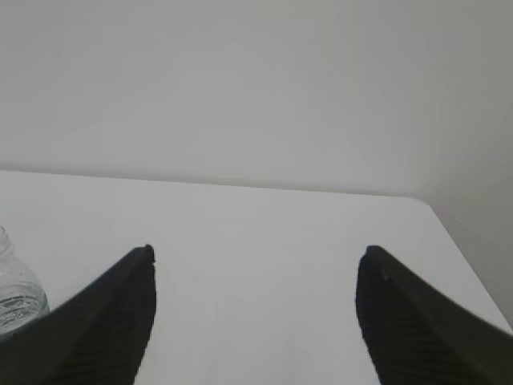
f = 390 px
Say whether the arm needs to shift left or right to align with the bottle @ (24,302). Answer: left
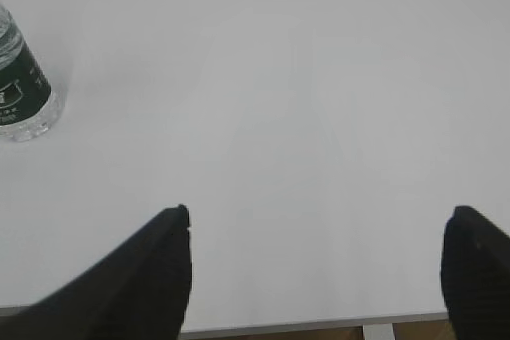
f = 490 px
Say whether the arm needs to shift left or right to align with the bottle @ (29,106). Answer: left
